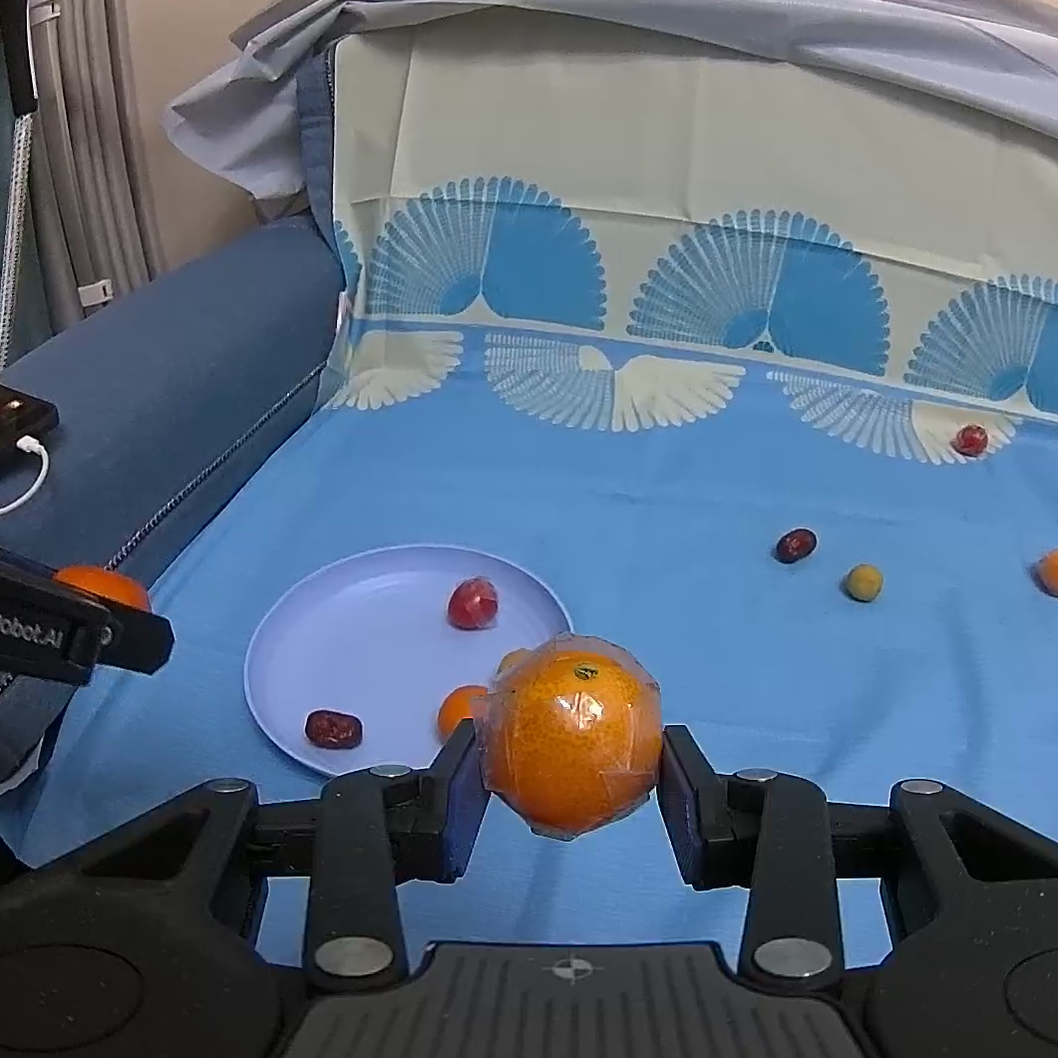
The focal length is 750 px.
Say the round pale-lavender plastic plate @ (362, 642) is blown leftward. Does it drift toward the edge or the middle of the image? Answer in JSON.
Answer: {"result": "the edge"}
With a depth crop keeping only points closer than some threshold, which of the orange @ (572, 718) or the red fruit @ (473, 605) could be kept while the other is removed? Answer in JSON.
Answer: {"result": "the orange"}
